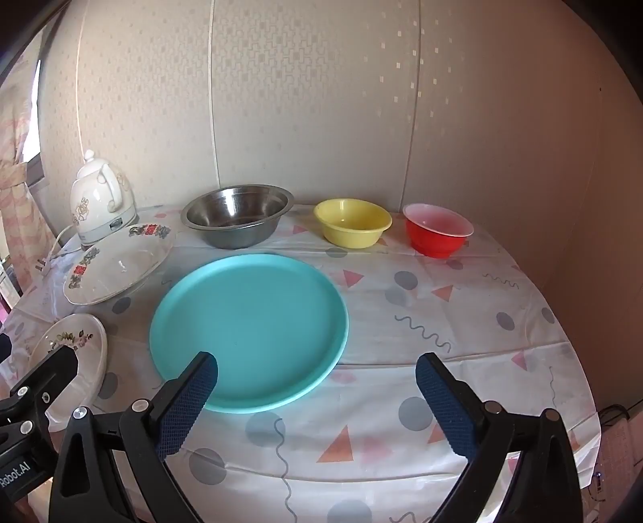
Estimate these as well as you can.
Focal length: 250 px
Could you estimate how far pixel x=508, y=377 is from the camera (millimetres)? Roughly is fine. 183 millimeters
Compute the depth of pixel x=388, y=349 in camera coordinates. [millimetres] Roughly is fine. 219 millimeters
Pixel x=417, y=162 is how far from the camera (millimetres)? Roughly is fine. 437 millimeters
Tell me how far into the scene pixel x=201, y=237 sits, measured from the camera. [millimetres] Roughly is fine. 364 millimeters
